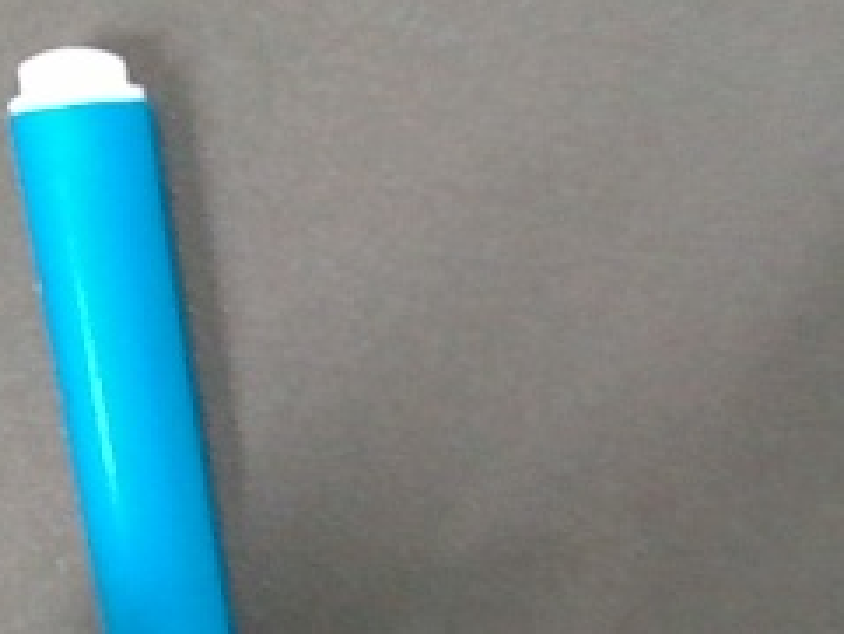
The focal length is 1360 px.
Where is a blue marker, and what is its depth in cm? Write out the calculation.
Pixel: (85, 145)
Opposite edges: (100, 606), (221, 586)
Size in pixels = √((221 - 100)² + (606 - 586)²) = 123 px
Physical size ≈ 1.4 cm
Depth = focal length × physical size / size in pixels = 1360 × 1.4 / 123 = 15.5 cm
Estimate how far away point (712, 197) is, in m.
0.159
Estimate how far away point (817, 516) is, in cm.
16.5
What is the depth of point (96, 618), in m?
0.169
